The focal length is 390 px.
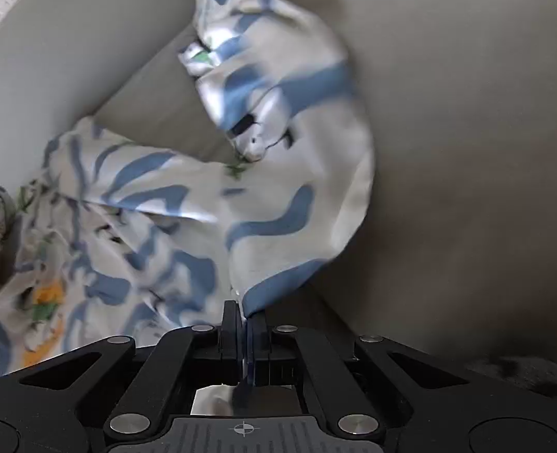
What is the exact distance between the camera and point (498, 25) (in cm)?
15.1

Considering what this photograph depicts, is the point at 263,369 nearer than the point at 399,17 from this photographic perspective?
Yes

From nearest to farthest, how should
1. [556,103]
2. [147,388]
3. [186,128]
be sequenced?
[147,388] → [556,103] → [186,128]

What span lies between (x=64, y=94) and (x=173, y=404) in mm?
663

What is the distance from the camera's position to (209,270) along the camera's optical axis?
0.242 meters

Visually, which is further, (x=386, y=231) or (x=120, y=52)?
(x=120, y=52)

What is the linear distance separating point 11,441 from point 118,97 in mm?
556

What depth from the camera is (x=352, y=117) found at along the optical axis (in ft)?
0.652

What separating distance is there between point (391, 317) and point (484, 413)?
0.122 m

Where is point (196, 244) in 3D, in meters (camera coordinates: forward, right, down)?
(0.243, -0.052, 0.012)

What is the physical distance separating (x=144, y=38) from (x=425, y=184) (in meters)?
0.530

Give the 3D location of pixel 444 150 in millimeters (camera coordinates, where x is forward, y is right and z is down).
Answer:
(164, 77, -35)

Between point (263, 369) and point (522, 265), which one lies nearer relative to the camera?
point (263, 369)

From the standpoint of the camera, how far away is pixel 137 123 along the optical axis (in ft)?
1.445

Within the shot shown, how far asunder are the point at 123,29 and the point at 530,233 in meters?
0.604

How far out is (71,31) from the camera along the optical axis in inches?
20.03

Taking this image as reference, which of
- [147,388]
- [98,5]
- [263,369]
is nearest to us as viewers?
[147,388]

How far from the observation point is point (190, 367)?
85mm

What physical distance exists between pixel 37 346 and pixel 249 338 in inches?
14.98

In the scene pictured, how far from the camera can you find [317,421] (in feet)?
0.193

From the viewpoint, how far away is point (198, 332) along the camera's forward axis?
95 millimetres

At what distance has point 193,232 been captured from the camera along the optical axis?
24.5 cm

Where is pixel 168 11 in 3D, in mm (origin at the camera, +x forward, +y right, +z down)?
(510, -164, -332)
